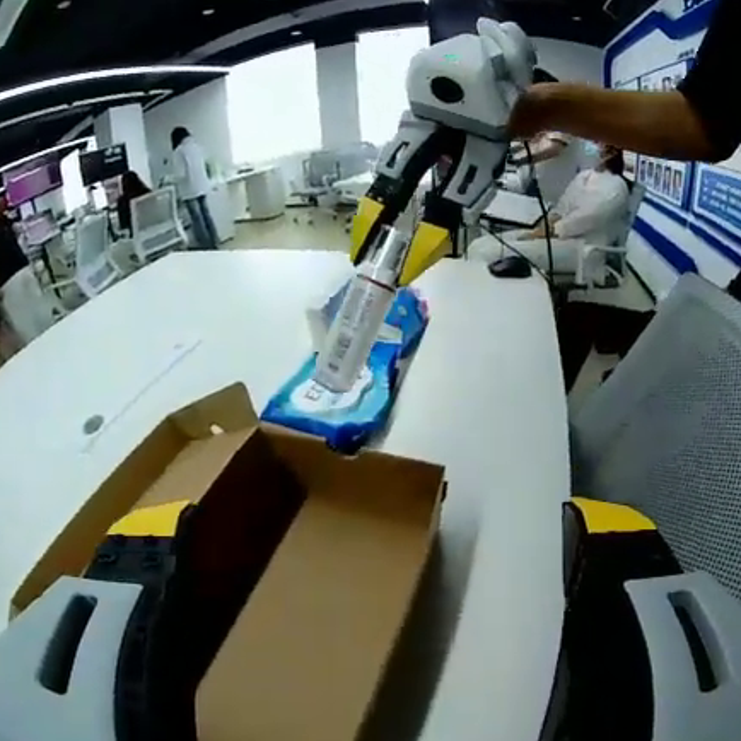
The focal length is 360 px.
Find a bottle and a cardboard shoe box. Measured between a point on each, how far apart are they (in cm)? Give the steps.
Bottle: pixel (367, 299), depth ~ 23.7 cm
Cardboard shoe box: pixel (308, 548), depth ~ 26.7 cm
Difference in the image plane ~ 20.9 cm
Depth difference = 26.7 - 23.7 = 3.0 cm
Total distance = sqrt(difference in the image plane**2 + depth difference**2) = sqrt(20.9**2 + 3.0**2) = 21.1 cm
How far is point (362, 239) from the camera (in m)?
0.243
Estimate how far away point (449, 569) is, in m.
0.250
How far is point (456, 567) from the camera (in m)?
0.250
